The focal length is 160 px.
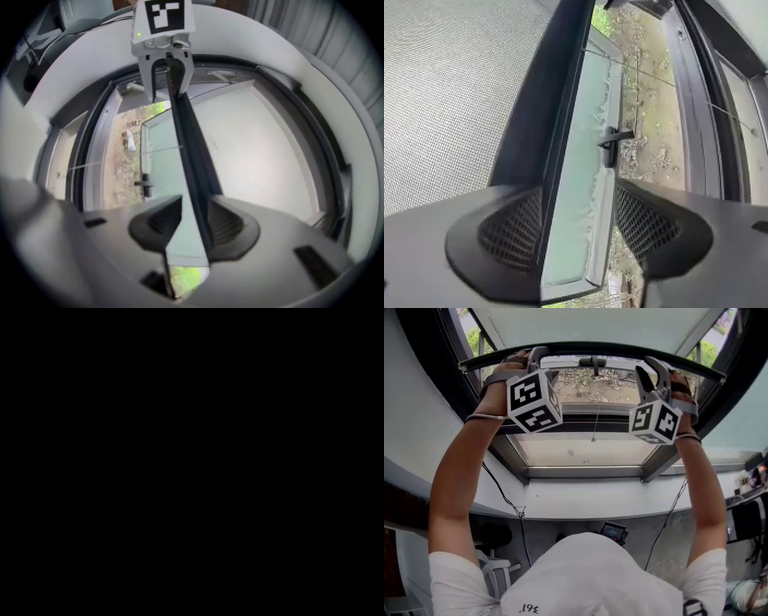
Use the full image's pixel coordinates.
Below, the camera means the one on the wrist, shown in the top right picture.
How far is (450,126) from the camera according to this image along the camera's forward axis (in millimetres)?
268

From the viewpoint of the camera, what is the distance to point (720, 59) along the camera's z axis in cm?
50.5

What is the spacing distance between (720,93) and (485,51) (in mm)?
494

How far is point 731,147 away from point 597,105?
0.378 meters

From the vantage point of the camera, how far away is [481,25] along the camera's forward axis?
282mm

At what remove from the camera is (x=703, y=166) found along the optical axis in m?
0.262

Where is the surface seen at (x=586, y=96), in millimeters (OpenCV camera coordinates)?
(31, -172, 475)

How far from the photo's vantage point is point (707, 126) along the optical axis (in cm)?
24.1

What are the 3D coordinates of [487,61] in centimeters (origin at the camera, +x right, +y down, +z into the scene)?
(-20.3, -19.3, 30.0)

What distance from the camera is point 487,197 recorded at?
3.42 inches

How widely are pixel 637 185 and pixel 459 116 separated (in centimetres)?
32.4

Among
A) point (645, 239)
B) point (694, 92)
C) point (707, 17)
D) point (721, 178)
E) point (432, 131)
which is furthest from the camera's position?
point (707, 17)

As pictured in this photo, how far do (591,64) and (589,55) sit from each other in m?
0.035

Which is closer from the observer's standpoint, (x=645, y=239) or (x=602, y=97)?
(x=645, y=239)

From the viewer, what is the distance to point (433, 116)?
0.808ft

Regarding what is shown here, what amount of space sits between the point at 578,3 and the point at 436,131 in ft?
1.035

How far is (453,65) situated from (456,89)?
0.184 feet

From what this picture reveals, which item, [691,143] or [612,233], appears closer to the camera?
[691,143]

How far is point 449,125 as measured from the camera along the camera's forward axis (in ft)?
0.874

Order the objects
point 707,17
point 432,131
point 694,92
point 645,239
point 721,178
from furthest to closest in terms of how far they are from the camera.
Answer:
point 707,17 → point 694,92 → point 432,131 → point 721,178 → point 645,239

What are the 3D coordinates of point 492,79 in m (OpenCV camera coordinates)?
(-0.186, -0.154, 0.312)

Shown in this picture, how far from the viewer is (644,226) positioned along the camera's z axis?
0.088 metres

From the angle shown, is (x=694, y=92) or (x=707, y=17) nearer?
(x=694, y=92)
